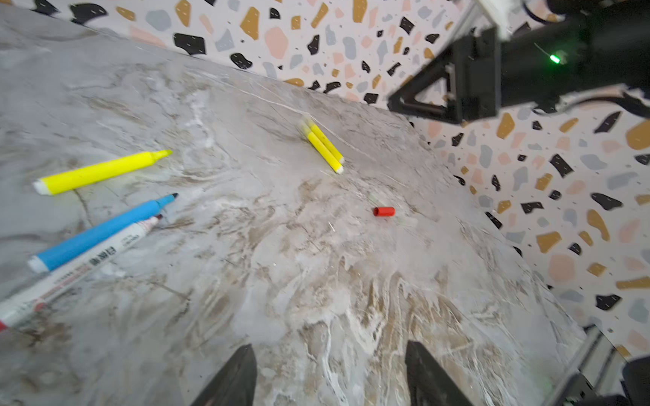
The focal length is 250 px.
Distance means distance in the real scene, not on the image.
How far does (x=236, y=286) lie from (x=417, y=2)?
758mm

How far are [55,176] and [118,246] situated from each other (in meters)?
0.090

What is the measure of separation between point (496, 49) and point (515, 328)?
0.414m

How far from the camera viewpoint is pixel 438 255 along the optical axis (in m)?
0.442

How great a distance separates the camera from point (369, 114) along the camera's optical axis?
72.6 cm

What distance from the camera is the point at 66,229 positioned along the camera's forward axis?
0.764 ft

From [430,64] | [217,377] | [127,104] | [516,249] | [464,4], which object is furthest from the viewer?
[464,4]

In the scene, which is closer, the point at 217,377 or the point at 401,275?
the point at 217,377

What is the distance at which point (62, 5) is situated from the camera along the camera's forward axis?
0.435 meters

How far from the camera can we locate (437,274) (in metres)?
0.408

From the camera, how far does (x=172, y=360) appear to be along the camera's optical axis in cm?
20.3

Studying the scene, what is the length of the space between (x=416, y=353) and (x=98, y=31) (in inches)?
24.50

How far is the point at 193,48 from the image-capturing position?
1.781 ft

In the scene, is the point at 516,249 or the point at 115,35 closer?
the point at 115,35

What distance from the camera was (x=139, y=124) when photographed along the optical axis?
346mm

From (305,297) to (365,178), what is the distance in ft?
0.908

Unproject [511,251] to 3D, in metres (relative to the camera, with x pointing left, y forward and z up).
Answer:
(-0.435, 0.575, -0.107)

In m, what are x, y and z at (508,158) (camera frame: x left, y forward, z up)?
(-0.486, 0.663, 0.109)

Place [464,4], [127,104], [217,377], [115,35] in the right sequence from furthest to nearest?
1. [464,4]
2. [115,35]
3. [127,104]
4. [217,377]

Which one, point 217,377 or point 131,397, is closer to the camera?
point 217,377

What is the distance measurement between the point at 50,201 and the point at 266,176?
0.221 meters

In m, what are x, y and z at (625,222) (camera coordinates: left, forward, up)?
(-0.609, 0.493, -0.037)

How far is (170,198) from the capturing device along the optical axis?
284mm
